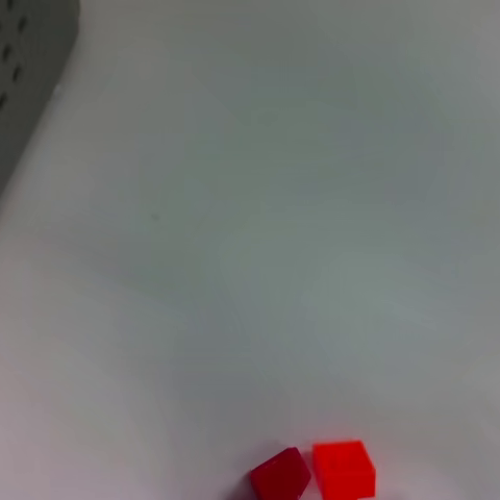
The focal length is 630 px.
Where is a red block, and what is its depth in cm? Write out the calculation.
Location: (345, 469)
Edge pixels: (316, 473), (374, 468)
Apparent size = √((374 − 316)² + (473 − 468)²) = 58 px
Physical size ≈ 1.7 cm
Distance = focal length × physical size ÷ apparent size = 630 × 1.7 ÷ 58 = 18.5 cm
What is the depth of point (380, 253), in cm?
22.0
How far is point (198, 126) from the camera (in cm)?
23.1
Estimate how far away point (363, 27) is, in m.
0.248
